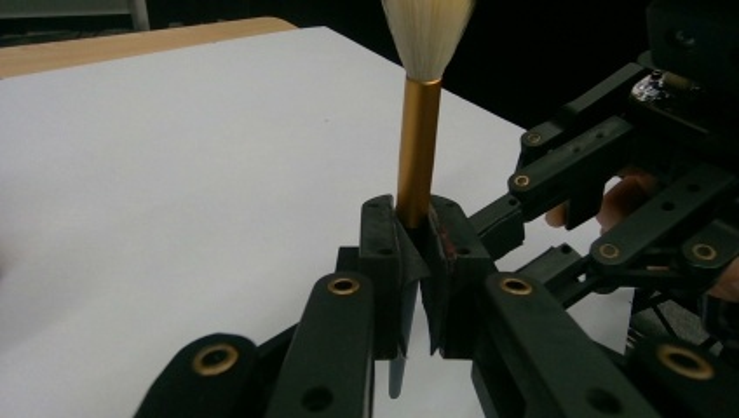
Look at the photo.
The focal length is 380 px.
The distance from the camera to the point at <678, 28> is 11.6 cm.
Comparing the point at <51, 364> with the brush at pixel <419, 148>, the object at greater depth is the point at <51, 364>.
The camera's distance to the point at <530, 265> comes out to 12.4 cm.
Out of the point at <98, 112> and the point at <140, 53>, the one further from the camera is the point at <140, 53>.
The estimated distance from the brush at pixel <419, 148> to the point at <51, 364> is 19.4 cm.
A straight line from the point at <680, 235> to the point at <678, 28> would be 6.4 cm long.
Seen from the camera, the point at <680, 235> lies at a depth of 11.4 cm.
